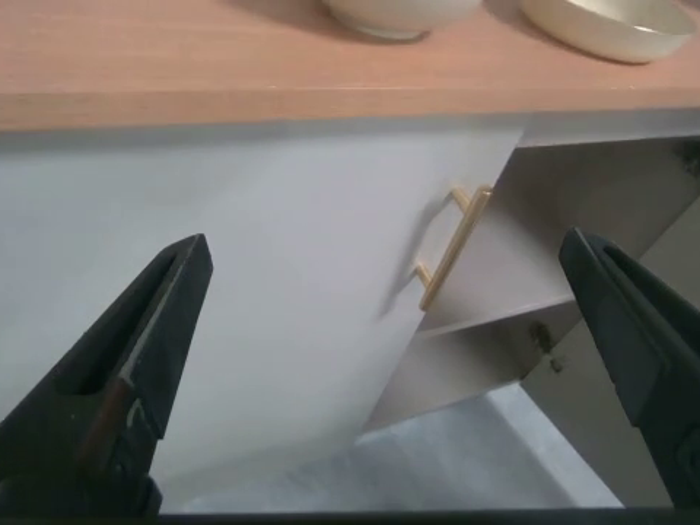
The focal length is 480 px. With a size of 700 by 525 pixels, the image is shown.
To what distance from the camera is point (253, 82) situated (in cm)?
20.1

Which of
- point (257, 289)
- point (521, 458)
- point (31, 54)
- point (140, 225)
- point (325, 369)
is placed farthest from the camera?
point (521, 458)

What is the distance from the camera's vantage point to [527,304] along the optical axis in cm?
63.3

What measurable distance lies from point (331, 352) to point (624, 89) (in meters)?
0.32

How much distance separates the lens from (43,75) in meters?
0.17

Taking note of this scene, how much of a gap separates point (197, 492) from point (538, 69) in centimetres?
64.5

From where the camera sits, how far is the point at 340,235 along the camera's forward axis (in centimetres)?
32.2

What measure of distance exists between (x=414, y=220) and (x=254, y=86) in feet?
0.56

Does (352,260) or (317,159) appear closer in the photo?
(317,159)

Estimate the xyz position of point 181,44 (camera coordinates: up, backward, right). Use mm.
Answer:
(92, -198, -71)

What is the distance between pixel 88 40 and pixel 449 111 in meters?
0.17

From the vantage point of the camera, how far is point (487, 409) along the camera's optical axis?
3.233ft

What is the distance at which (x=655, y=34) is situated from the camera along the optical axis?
306mm

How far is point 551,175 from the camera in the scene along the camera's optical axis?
2.449 feet

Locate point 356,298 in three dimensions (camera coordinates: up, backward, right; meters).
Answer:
(-0.030, -0.399, 0.005)

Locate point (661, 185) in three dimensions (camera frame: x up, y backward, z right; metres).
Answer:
(0.096, -0.582, 0.388)

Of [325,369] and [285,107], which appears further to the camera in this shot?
[325,369]

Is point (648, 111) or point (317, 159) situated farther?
point (648, 111)

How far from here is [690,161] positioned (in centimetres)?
54.1

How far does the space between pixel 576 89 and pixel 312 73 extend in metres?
0.16

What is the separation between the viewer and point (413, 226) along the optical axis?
34.8cm

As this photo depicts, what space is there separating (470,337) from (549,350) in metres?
0.15

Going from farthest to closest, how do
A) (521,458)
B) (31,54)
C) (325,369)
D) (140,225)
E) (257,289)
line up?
1. (521,458)
2. (325,369)
3. (257,289)
4. (140,225)
5. (31,54)
